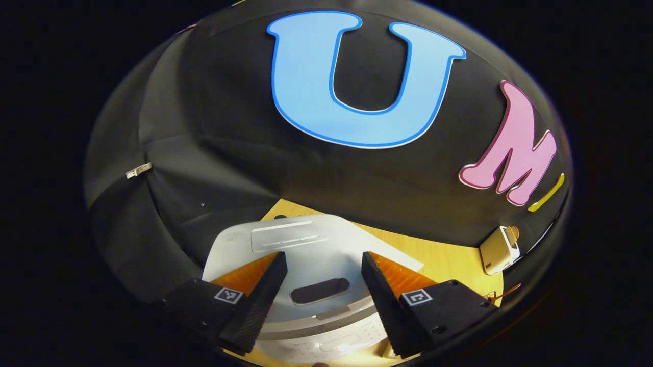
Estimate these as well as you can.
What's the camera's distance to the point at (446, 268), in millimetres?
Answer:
The depth is 403 millimetres.
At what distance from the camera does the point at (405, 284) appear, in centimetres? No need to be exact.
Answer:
About 9 centimetres from the camera.
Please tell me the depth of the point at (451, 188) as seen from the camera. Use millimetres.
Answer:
Depth: 300 millimetres.
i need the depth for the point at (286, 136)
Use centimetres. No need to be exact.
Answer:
Maybe 32 centimetres.
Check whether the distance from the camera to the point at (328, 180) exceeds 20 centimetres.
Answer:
yes
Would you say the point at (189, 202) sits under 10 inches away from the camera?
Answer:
no
